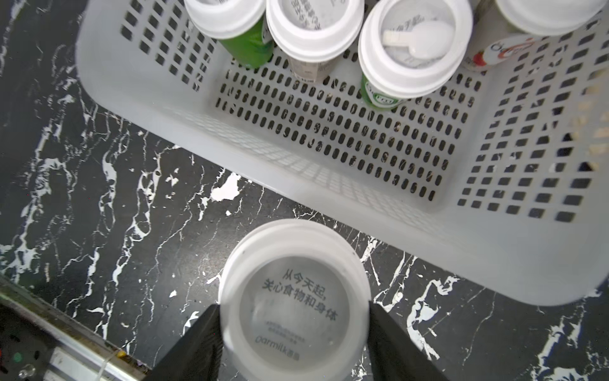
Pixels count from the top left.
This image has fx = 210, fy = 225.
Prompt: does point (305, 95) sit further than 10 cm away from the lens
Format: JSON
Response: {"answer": true}

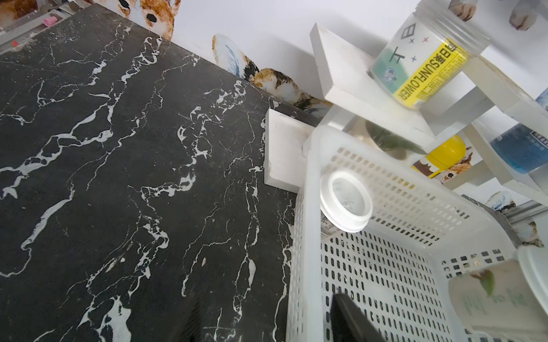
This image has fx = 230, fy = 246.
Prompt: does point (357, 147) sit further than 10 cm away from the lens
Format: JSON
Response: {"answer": true}

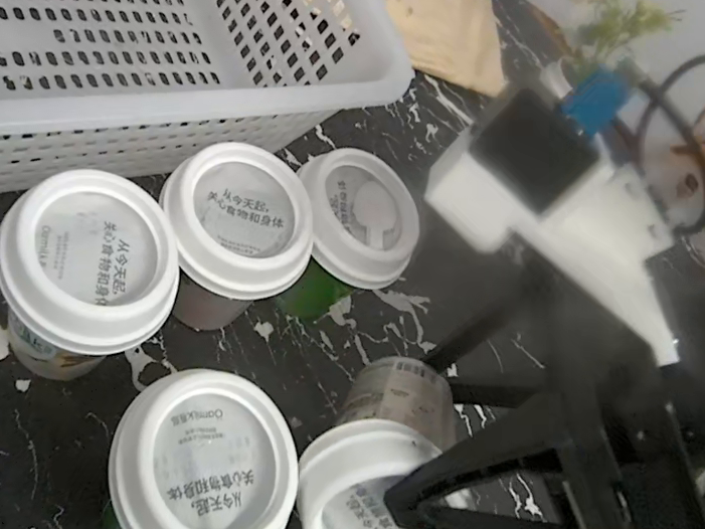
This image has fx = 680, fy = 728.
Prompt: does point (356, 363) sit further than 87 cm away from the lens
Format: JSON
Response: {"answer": false}

